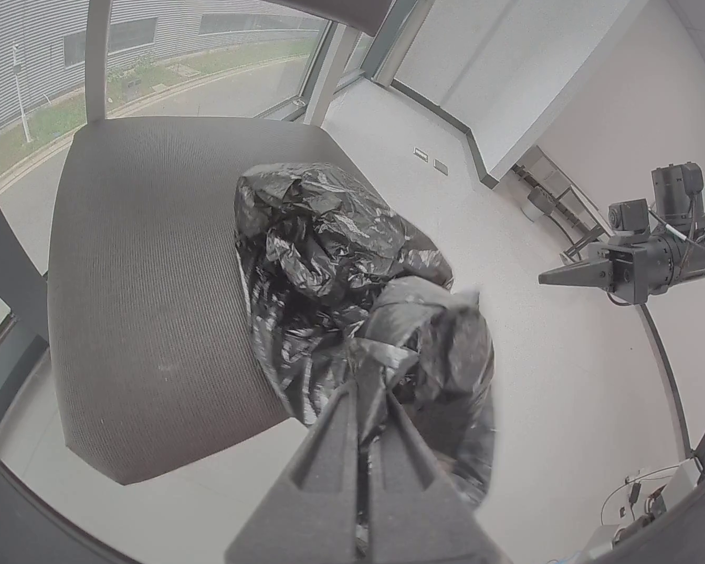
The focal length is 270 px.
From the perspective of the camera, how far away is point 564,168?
236.6 centimetres

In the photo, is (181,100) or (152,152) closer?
(152,152)

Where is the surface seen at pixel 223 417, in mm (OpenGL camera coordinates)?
(-83, -90, -160)

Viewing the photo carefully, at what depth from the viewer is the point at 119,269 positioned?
169 millimetres

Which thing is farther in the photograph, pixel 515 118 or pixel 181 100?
pixel 515 118

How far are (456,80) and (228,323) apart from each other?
315.8 cm

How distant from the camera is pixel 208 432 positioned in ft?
0.497

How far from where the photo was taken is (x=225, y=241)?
8.91 inches

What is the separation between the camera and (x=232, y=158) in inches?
11.19

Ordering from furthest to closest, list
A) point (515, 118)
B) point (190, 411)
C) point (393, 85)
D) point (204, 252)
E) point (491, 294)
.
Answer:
point (393, 85)
point (515, 118)
point (491, 294)
point (204, 252)
point (190, 411)

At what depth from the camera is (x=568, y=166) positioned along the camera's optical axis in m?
2.336

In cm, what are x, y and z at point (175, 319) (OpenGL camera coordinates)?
(-12.6, -3.0, -17.5)

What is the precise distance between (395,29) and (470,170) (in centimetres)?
151.4

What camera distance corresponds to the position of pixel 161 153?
0.240m

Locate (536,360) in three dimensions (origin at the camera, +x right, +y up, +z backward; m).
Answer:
(0.818, -0.373, -1.071)

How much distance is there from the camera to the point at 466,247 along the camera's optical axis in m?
1.288

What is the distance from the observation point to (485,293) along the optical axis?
1.158 meters

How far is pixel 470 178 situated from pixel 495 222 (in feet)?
1.515

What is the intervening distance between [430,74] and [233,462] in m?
3.222

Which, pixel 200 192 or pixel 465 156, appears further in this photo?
pixel 465 156

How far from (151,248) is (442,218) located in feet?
4.398

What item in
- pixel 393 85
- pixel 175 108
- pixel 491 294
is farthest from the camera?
pixel 393 85

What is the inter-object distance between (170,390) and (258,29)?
0.973m
